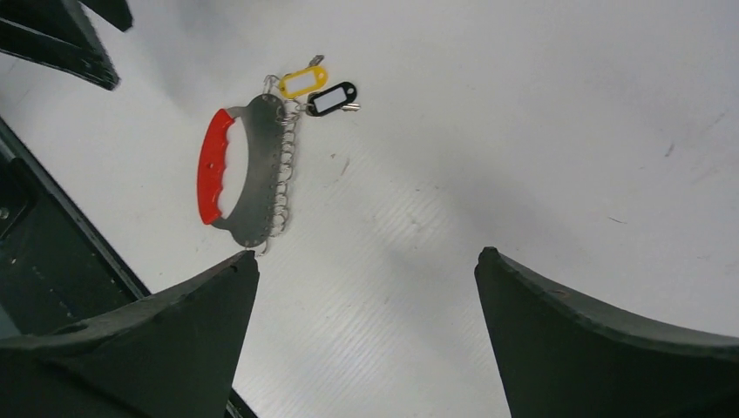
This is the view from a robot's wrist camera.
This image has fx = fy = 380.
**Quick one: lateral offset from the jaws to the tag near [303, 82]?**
6 cm left

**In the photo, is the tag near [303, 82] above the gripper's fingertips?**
yes

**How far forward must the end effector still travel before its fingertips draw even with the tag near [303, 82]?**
25 cm

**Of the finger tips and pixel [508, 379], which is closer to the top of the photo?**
the finger tips

